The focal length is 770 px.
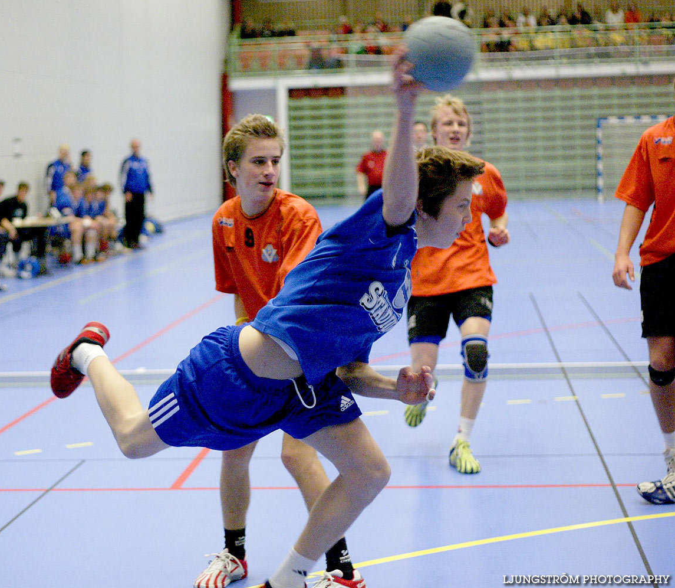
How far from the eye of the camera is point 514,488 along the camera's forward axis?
3.47 m

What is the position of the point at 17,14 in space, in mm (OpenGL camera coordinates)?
(-4949, 4323, -11852)

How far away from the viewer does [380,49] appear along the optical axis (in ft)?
69.0

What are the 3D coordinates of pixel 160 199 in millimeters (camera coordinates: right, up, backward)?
(-4315, 2295, -18672)

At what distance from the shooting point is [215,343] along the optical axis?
225 cm

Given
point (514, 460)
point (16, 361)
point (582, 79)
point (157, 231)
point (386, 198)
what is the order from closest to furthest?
1. point (386, 198)
2. point (514, 460)
3. point (16, 361)
4. point (157, 231)
5. point (582, 79)

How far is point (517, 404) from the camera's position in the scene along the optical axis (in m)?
4.73

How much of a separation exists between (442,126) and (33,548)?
2.74m

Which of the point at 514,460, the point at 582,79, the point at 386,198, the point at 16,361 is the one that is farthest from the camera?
the point at 582,79

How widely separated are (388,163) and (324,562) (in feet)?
5.51

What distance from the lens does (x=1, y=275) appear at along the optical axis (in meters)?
10.7

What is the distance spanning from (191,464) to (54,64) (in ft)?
36.6

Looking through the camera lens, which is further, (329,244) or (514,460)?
(514,460)

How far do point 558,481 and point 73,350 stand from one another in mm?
2207

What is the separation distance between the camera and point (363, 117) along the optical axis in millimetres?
22375

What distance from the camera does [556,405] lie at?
464 cm

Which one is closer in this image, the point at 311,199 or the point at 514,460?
the point at 514,460

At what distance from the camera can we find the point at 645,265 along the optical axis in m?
3.31

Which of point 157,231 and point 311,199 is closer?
point 157,231

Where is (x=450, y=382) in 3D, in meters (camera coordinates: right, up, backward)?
(0.78, -0.61, -5.26)

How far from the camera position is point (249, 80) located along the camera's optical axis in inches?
869

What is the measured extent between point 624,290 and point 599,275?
113 cm

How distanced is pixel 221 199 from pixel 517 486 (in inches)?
848
